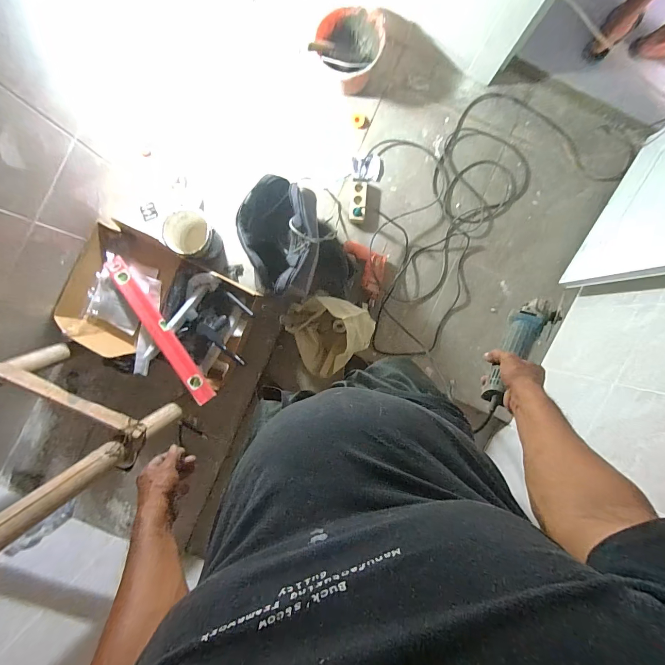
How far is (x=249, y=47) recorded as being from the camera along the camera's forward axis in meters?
1.170

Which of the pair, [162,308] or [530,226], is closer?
[162,308]

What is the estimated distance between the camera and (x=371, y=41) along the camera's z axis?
47.67 inches

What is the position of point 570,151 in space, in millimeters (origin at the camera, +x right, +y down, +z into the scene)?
(882, -668, 1261)

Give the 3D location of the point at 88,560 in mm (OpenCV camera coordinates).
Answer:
(-825, 772, 1154)

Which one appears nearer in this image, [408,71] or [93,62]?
[93,62]

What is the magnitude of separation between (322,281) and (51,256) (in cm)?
89.3

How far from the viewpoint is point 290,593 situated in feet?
0.641

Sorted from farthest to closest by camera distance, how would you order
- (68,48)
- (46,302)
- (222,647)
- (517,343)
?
(46,302) → (68,48) → (517,343) → (222,647)

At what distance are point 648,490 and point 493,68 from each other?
1.384 metres

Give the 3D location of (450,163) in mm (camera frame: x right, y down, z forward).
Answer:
(450, -644, 1296)

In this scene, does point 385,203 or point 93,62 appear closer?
point 93,62

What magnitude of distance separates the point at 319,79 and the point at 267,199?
56.1cm

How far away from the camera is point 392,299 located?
4.211 feet

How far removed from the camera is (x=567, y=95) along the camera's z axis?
1265mm

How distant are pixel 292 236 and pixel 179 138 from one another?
520 millimetres

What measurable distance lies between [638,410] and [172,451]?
109.7cm

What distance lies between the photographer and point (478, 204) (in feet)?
4.259

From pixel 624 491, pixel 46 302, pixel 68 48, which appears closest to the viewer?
pixel 624 491

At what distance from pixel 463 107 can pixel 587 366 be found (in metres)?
1.023

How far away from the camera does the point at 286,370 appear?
1372mm

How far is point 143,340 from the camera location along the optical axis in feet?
3.819

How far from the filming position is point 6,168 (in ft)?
3.475
